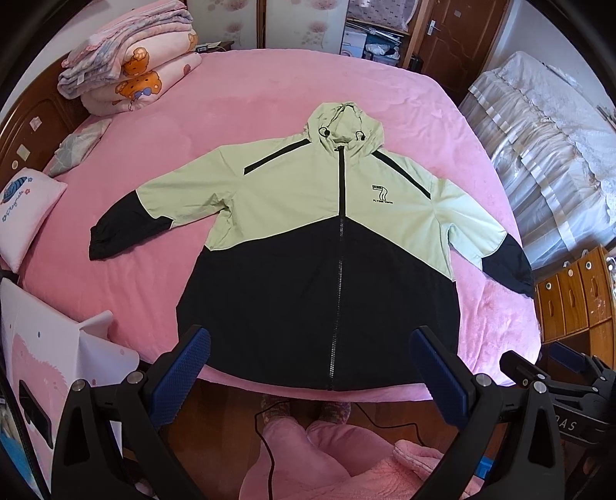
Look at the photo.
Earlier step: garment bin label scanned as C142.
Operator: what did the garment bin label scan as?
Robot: C142
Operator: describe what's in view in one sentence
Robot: A light green and black hooded jacket is spread out on a pink-covered bed, with two gripper jaws in the foreground and a person in pink standing at the bed's edge.
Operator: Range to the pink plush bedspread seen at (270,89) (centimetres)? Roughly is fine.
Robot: I'd say 79 cm.
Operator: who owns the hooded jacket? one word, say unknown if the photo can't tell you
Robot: Unknown
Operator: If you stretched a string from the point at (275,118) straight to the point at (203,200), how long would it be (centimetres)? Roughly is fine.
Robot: Roughly 41 cm.
